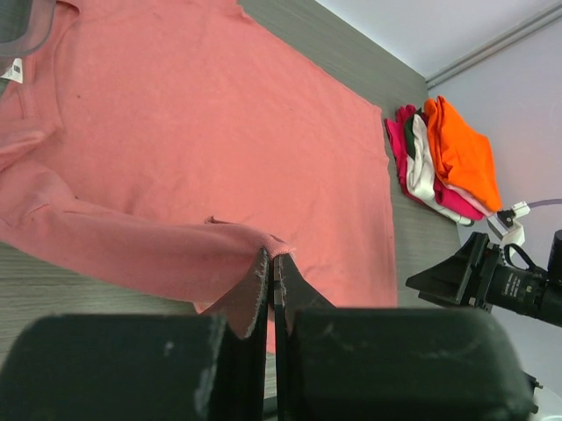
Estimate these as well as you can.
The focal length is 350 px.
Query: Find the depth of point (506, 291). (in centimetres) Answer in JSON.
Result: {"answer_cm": 44.0}
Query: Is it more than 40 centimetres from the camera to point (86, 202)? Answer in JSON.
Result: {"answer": false}
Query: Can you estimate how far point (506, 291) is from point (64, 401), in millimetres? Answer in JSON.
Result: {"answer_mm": 521}
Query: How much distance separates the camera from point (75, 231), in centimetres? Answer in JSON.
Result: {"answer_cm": 25.2}
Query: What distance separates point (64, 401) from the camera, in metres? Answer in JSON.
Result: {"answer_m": 0.029}
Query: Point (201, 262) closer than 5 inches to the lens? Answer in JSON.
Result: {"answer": false}
